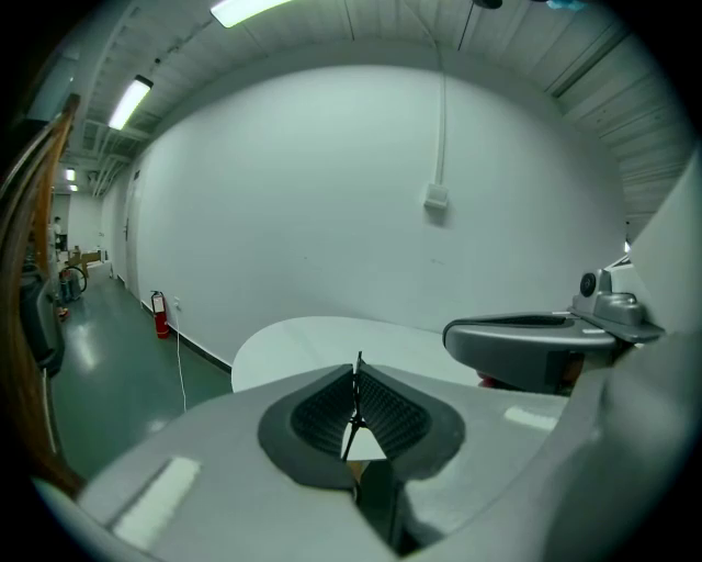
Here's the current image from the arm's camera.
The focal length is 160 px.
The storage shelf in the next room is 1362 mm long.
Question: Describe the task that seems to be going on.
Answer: The gripper is being held over a white table near a wall, but the exact task isn't clear.

Question: What distance is there between the spot at (328, 198) and the point at (244, 265), in centimeters? Roughly is fine. Write numbers in words.
Answer: fifty-eight centimetres

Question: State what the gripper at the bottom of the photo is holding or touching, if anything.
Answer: The gripper seems to be holding a thin, dark object upright between its ridged black pads.

Question: Where along the depth axis is the spot at (328, 198), counting from the camera, in centimeters? Roughly is fine. Write numbers in words.
Answer: sixty-seven centimetres

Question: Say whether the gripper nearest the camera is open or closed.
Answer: The gripper is nearly closed, with the tips of its pads almost together.

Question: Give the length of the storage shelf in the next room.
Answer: 1362 mm

